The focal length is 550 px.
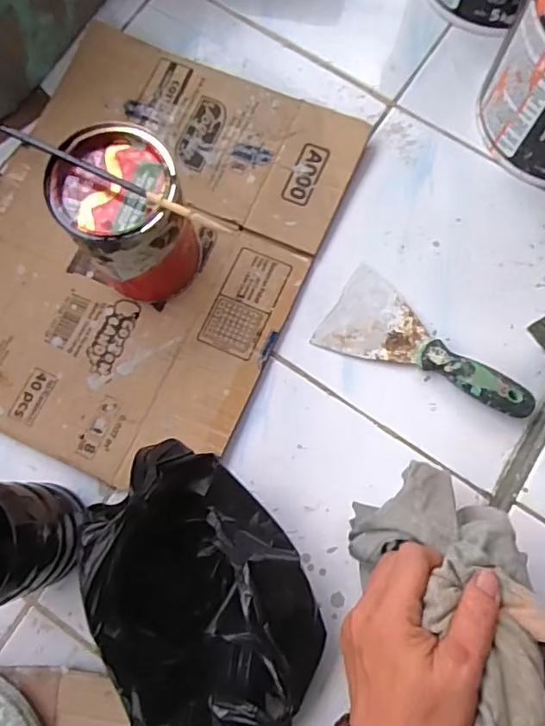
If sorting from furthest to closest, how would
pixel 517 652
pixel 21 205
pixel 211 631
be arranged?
pixel 21 205 → pixel 211 631 → pixel 517 652

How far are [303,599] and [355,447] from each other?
0.474 feet

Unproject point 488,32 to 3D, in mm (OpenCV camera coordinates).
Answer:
(241, -369, 607)

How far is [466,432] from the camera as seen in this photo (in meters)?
0.507

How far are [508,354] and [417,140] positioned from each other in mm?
247

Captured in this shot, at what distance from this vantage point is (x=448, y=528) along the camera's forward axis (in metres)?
0.362

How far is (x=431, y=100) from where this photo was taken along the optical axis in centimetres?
59.7

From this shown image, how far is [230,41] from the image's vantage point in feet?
2.041

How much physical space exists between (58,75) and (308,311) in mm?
401

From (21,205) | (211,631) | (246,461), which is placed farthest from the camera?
(21,205)

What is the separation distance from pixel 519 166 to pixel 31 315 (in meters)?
0.510

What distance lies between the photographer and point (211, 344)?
20.57 inches

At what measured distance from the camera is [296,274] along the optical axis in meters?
0.541

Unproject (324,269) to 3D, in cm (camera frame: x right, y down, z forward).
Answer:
(5.2, -9.3, 54.2)

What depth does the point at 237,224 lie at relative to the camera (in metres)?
0.556

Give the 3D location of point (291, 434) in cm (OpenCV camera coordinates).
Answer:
(1.7, 6.7, 51.0)

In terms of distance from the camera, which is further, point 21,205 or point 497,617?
point 21,205

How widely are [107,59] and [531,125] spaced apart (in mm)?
457

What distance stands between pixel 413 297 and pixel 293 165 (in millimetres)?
185

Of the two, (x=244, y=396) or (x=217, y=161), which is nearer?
(x=244, y=396)

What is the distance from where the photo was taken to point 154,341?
52.5 centimetres

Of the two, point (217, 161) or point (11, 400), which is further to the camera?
point (217, 161)

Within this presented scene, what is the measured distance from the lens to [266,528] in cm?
43.2
